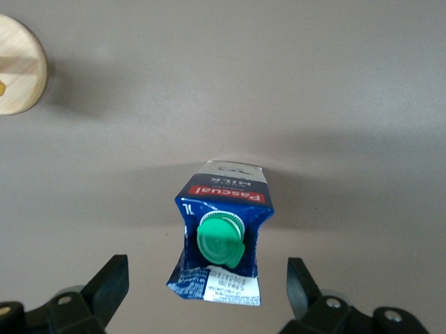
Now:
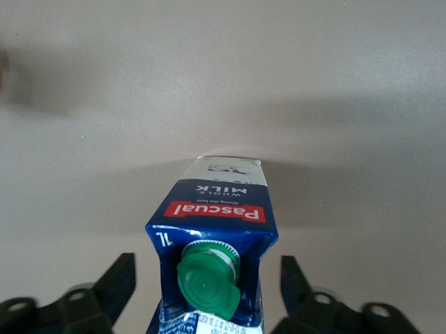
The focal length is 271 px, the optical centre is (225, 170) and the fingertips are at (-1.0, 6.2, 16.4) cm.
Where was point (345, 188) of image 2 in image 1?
[335, 197]
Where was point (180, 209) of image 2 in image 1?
[199, 190]
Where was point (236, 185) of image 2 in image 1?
[242, 180]
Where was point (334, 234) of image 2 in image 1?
[323, 237]
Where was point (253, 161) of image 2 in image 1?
[255, 167]
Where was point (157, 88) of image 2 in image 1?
[178, 100]
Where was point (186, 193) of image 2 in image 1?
[203, 181]
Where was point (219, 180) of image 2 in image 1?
[229, 176]
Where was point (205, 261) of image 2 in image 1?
[219, 224]
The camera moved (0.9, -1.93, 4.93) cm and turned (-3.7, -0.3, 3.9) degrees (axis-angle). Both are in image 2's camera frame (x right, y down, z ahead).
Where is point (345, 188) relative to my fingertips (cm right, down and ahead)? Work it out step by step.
Match in image 1: (335, 197)
Lens distortion: small
Without the rotation = (335, 197) rotated by (3.7, 0.3, -3.9) degrees = (337, 172)
Parallax in y = 172 - 188 = -16 px
Pixels from centre = 172 - 170 = 2 px
Depth = (focal length * move down - pixels from centre * move ahead) / parallax = (271 * (-1.93) - 2 * 4.93) / (-16) = (-523.03 - 9.86) / (-16) = -532.89 / (-16) = 33.3 cm
Right of the camera: about 14.9 cm
Down from the camera: about 2.3 cm
Offset = (right, down, depth) - fingertips = (14.9, 2.3, 33.3) - (-1.0, 6.2, 16.4) = (15.9, -3.9, 16.9) cm
If I closed now, would that point be between the fingertips? no
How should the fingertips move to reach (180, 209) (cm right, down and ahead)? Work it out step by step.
Match in image 1: (199, 190)
Lens distortion: small
Without the rotation = (199, 190) rotated by (3.7, 0.3, -3.9) degrees = (201, 174)
Parallax in y = 174 - 209 = -35 px
Pixels from centre = 174 - 170 = 4 px
Depth = (focal length * move down - pixels from centre * move ahead) / parallax = (271 * (-1.93) - 4 * 4.93) / (-35) = (-523.03 - 19.72) / (-35) = -542.75 / (-35) = 15.5 cm
Right of the camera = (x - centre x) * depth / focal length = (180 - 225) * 15.5 / 271 = -2.6 cm
Down from the camera = (y - centre y) * depth / focal length = (209 - 170) * 15.5 / 271 = 2.2 cm
Offset = (right, down, depth) - fingertips = (-2.6, 2.2, 15.5) - (-1.0, 6.2, 16.4) = (-1.6, -4.0, -0.9) cm
If I closed now, would that point be between the fingertips? no
